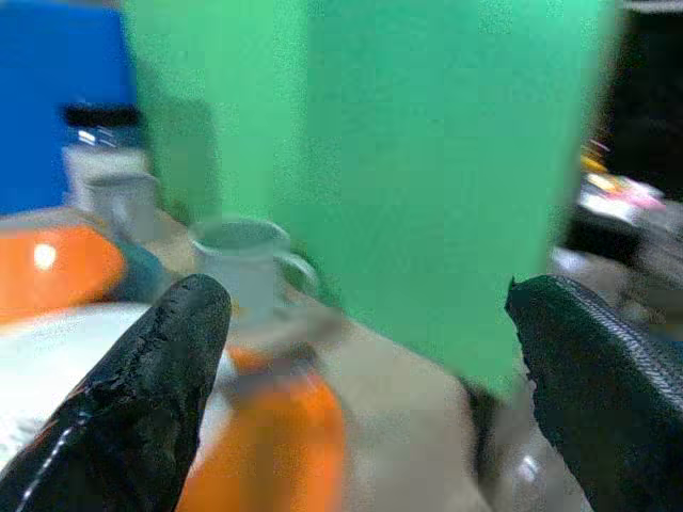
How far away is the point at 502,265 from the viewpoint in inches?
11.73

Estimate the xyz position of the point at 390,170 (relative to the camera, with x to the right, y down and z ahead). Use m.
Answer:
(0.038, -0.065, 0.344)

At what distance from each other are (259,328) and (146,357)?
0.330 meters

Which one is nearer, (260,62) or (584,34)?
(584,34)

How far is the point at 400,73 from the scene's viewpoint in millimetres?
315

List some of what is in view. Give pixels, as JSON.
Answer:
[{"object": "blue panel", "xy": [59, 101]}]

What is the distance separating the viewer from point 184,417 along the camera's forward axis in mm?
72

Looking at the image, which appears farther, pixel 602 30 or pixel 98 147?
pixel 98 147

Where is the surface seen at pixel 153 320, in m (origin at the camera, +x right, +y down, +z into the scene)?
(-0.032, 0.012, 0.073)

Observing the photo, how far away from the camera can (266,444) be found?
0.262 m

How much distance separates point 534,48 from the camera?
0.249 meters

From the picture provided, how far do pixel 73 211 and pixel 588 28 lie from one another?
2.280ft

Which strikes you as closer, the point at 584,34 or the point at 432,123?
the point at 584,34

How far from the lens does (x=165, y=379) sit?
0.217 ft

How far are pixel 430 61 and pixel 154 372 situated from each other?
11.40 inches

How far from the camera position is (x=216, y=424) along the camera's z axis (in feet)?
0.899

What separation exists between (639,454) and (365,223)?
321 mm

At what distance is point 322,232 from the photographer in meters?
0.417
